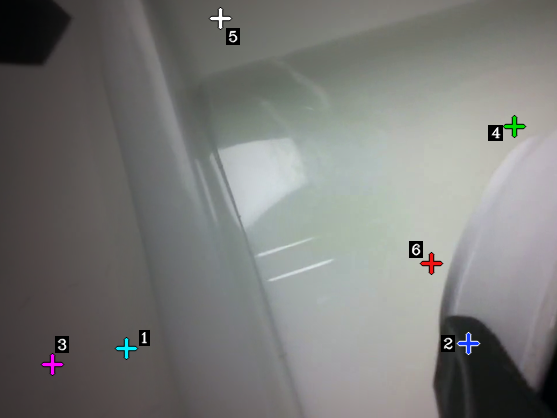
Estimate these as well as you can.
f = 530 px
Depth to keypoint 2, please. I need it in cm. It's 9.6 centimetres away.
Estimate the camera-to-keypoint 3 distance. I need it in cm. Roughly 33.5 centimetres.
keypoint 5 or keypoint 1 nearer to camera I'd say keypoint 1.
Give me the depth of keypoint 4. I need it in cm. Roughly 40.1 centimetres.
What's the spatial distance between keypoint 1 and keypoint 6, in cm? Looks like 20.8 centimetres.
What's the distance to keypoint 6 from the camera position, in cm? I'd say 35.6 centimetres.
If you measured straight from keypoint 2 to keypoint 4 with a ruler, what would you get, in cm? Estimated: 35.0 centimetres.
